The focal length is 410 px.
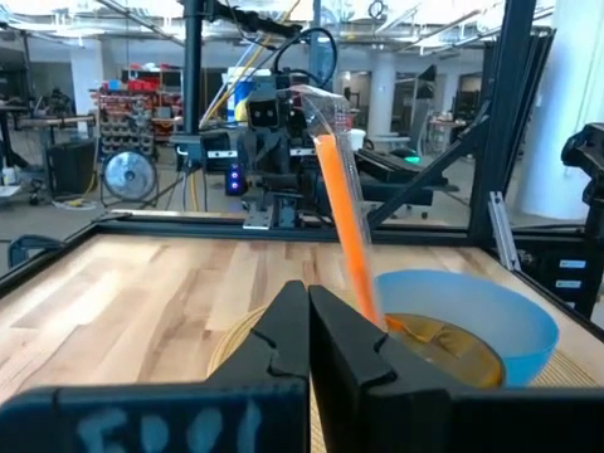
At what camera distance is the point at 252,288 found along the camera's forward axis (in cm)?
42.2

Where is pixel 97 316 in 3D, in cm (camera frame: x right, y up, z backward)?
(-19.2, -8.4, -36.7)

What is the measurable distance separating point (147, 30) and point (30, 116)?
128.3 cm

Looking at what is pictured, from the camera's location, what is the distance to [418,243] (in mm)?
563

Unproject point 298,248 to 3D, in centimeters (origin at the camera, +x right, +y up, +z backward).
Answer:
(-0.5, -2.8, -51.2)

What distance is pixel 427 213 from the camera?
2.162ft

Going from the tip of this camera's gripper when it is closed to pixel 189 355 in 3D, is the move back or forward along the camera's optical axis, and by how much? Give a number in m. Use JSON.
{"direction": "forward", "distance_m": 0.217}

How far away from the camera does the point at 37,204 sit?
2836 millimetres

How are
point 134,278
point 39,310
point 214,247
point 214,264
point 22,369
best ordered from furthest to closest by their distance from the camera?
point 214,247 > point 214,264 > point 134,278 > point 39,310 > point 22,369

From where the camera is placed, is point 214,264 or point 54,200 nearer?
point 214,264

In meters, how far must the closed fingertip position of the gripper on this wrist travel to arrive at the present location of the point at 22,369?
0.308

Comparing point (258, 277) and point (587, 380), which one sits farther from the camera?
point (258, 277)

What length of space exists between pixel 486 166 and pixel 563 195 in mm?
2938

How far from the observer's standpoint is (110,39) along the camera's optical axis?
3.449m

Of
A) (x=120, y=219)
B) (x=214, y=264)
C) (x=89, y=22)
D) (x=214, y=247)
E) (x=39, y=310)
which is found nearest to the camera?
(x=39, y=310)

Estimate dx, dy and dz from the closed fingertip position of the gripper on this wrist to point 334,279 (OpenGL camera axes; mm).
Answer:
(32, -38, -337)

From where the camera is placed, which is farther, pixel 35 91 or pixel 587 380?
pixel 35 91

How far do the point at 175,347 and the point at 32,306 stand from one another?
0.540ft

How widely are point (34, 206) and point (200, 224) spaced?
286.8cm

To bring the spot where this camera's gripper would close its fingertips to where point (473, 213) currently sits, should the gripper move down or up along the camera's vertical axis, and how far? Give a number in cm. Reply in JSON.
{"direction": "up", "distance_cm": 4.0}

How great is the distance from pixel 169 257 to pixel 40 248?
6.41 inches

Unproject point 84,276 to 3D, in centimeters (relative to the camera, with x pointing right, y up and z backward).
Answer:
(-24.0, -5.5, -43.3)

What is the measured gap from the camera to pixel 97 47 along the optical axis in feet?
11.268

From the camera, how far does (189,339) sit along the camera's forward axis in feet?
1.132

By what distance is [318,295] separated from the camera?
9.7 cm

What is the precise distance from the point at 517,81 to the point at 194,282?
597mm

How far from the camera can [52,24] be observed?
3.365 m
